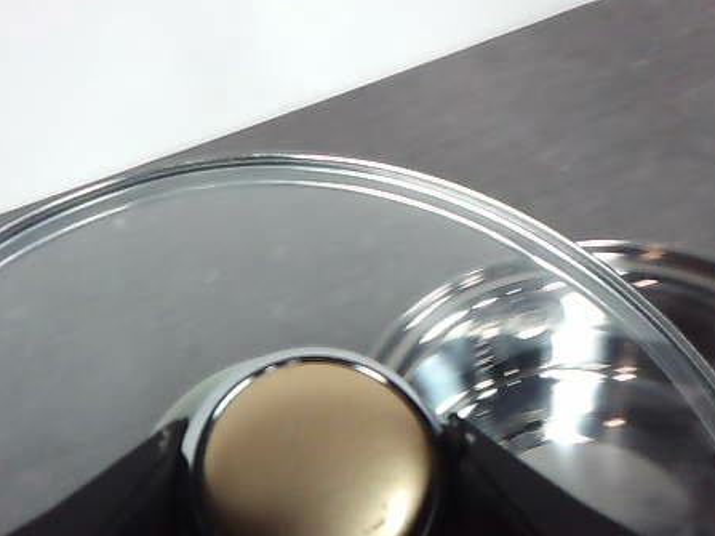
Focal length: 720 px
Range to pixel (573,130)? I need it in inches. Format: JSON Answer: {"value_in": 27.5}
What's the distance to pixel (8,423) from the camera position? I need it in inches. Format: JSON Answer: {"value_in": 22.8}
Can you tell how far pixel (591,218) is from the camera? I need it in inches. Format: JSON Answer: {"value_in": 24.3}
Roughly how far is pixel (525,237) from pixel (8,423) in the actual scene? I need it in inches. Format: JSON Answer: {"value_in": 21.1}
how far apart pixel (591,218) and pixel (635,122)
I need it in inches. Format: JSON Answer: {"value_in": 5.2}
Could you estimate how far pixel (635,122) is from the camera? I need it in inches. Format: JSON Answer: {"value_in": 27.1}
Is it pixel (552,516) or pixel (525,237) that's farther from the camera? Format: JSON Answer: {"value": "pixel (525,237)"}
